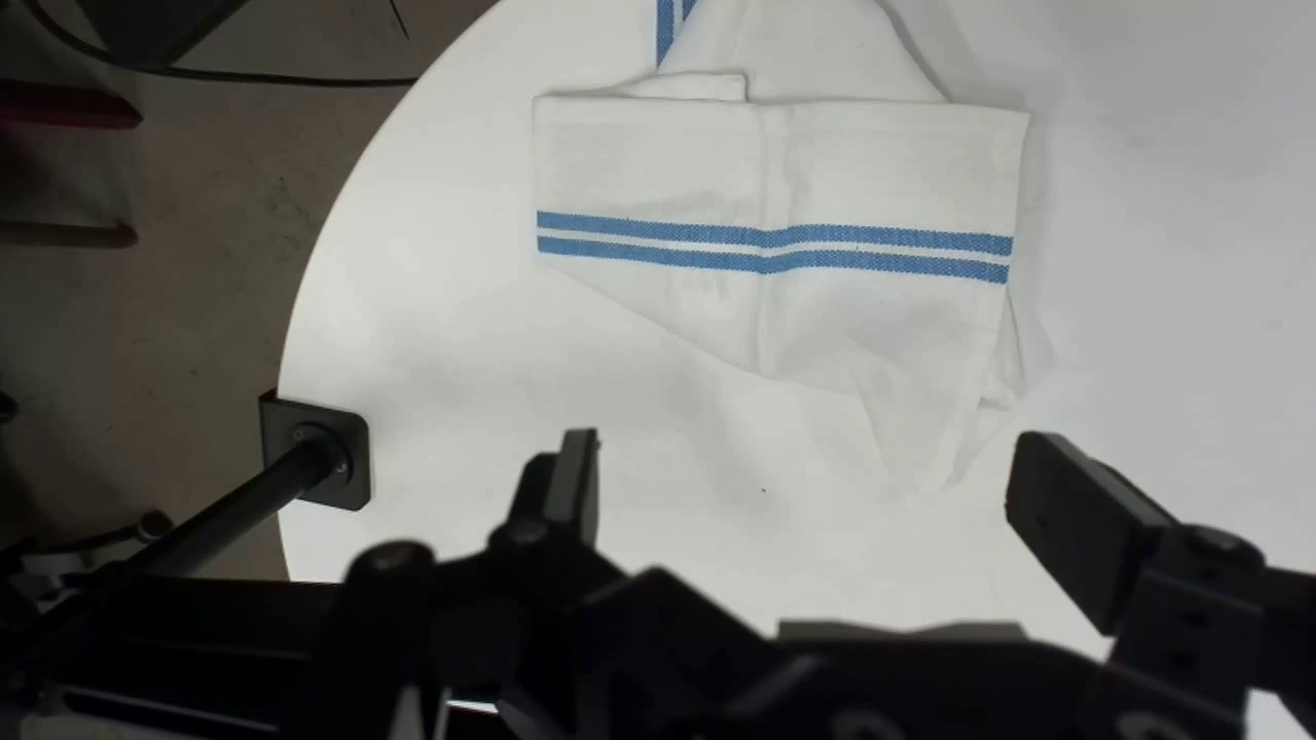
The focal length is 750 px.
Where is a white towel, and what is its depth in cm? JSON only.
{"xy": [793, 222], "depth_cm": 42.0}
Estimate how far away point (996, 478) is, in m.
0.442
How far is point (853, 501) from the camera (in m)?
0.474
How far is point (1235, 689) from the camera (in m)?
0.081
